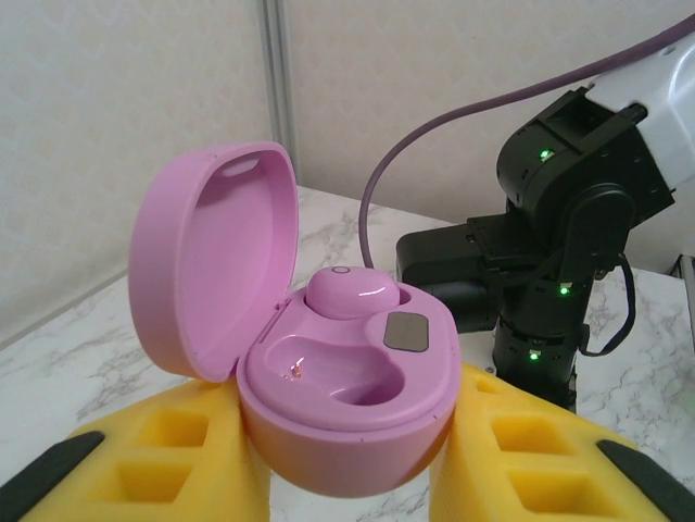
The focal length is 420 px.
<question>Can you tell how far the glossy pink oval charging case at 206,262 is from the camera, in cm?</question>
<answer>Along the camera's viewing axis, the glossy pink oval charging case at 206,262 is 8.0 cm out.</answer>
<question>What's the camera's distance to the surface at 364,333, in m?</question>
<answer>The surface at 364,333 lies at roughly 0.083 m from the camera.</answer>
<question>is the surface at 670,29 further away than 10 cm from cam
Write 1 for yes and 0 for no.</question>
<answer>1</answer>
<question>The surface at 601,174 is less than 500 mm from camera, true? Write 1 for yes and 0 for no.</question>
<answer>1</answer>
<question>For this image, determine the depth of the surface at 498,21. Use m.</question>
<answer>In camera coordinates, the surface at 498,21 has a depth of 0.603 m.</answer>
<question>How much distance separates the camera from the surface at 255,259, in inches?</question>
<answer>The z-distance from the camera to the surface at 255,259 is 4.0 in.</answer>
